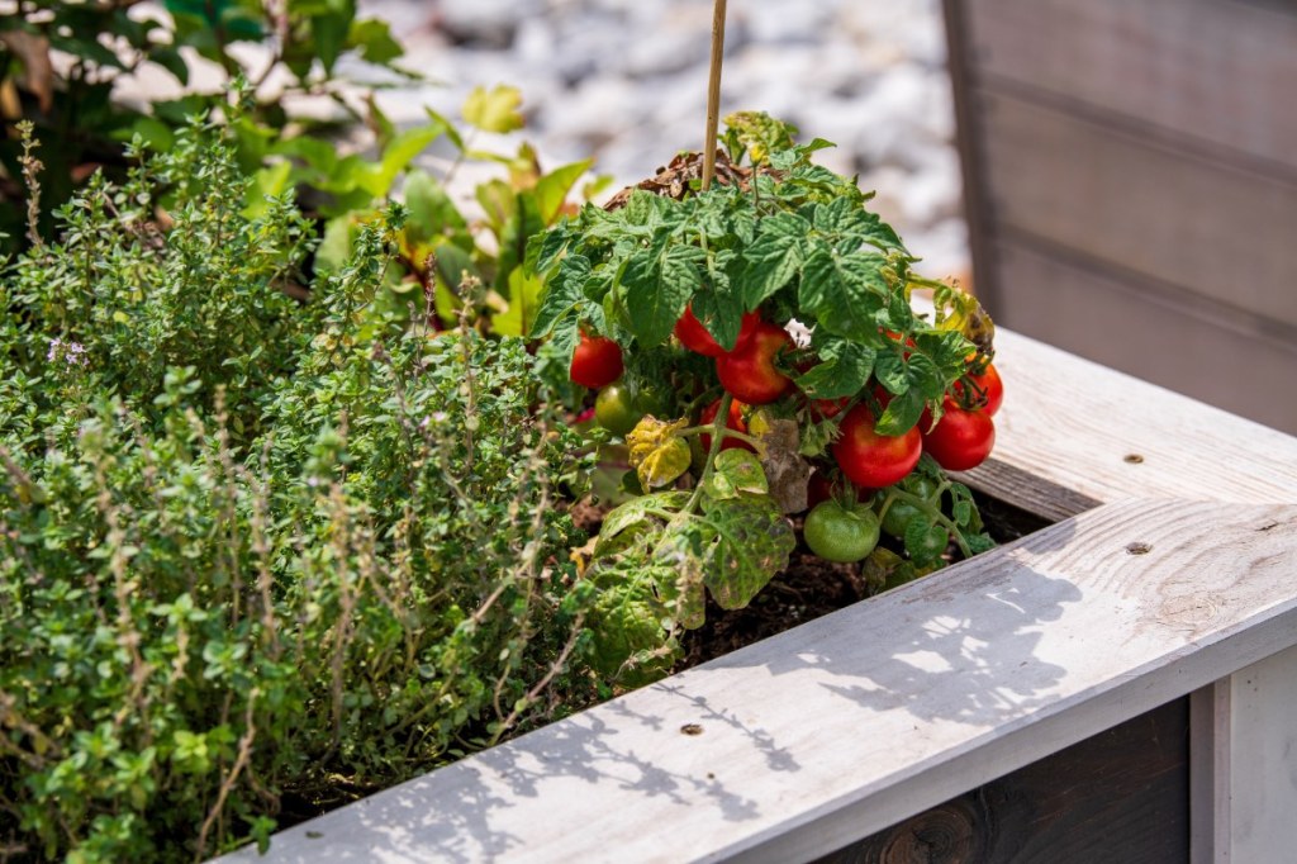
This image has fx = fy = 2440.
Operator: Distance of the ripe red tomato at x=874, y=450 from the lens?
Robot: approximately 107.2cm
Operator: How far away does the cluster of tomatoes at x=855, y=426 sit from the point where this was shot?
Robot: approximately 107.9cm
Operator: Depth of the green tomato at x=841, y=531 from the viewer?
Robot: approximately 109.1cm
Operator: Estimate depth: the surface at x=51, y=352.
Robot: approximately 114.1cm
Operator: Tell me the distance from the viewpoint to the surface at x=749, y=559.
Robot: approximately 104.9cm
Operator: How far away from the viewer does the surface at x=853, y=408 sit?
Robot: approximately 108.4cm
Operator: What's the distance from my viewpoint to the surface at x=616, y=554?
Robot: approximately 108.0cm
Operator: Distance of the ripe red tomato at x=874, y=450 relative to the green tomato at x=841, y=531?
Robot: approximately 4.3cm
